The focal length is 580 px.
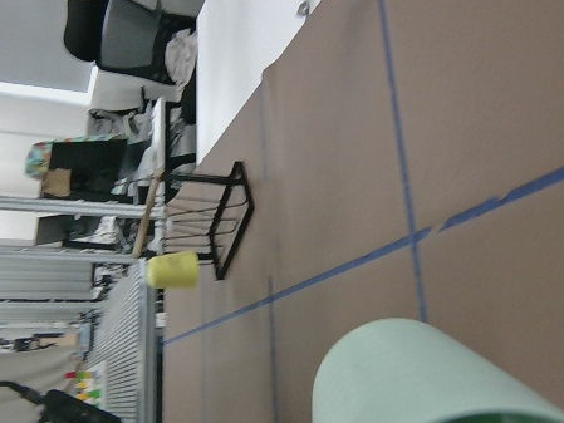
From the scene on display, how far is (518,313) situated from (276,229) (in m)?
0.527

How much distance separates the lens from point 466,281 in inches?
21.26

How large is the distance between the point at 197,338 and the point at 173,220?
41.7cm

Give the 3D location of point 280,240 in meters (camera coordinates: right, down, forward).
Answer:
(-0.002, 0.047, 0.947)

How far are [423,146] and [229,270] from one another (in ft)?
2.140

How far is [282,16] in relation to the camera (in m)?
1.191

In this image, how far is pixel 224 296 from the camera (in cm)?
119.6

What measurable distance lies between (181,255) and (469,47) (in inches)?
29.21

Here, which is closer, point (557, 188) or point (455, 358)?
point (455, 358)

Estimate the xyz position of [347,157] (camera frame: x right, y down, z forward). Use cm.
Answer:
(8.5, -7.1, 76.0)

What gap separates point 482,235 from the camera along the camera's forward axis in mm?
524

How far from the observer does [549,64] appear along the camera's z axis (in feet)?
1.524

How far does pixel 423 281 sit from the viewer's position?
59.9 cm

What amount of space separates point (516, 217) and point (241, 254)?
0.686 m

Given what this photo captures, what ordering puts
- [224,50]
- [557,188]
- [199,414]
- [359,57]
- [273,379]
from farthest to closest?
1. [224,50]
2. [199,414]
3. [273,379]
4. [359,57]
5. [557,188]

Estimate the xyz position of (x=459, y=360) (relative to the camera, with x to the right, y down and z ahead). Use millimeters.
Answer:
(48, 41, 160)

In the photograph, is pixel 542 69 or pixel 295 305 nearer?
pixel 542 69

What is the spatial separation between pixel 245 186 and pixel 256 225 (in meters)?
0.091

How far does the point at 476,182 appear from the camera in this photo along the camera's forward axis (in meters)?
0.534

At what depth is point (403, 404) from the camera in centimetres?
14.3

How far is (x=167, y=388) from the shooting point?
1597 millimetres

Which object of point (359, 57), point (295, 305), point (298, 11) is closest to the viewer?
point (359, 57)

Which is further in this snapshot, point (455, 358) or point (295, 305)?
point (295, 305)
